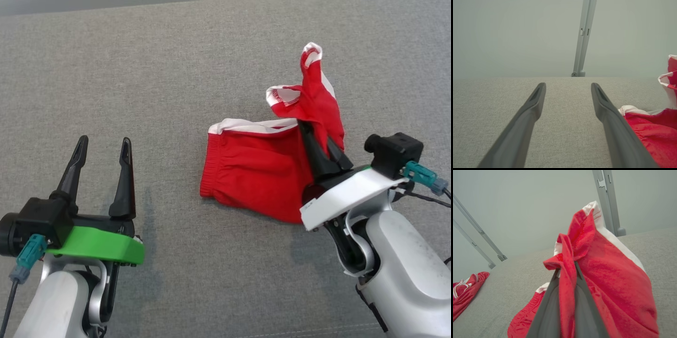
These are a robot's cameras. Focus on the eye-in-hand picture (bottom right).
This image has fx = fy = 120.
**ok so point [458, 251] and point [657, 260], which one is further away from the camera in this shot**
point [458, 251]

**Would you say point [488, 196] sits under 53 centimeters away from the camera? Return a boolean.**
False

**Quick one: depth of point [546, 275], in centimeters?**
31.1

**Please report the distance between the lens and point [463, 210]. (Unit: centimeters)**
85.2

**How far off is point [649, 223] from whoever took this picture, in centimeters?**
54.6

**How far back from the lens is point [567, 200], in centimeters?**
59.2

